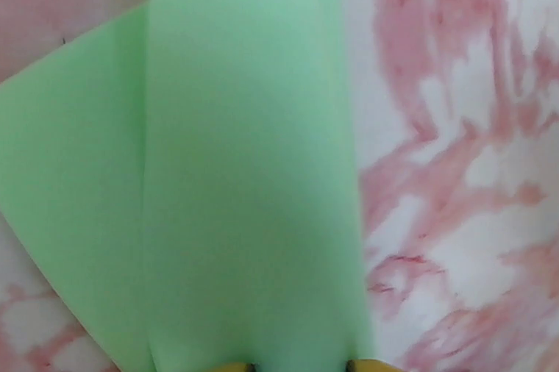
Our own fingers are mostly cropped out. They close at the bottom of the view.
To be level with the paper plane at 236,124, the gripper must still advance 0.5 inches.
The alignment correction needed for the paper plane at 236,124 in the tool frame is 0.2 inches to the left and 1.8 inches up.
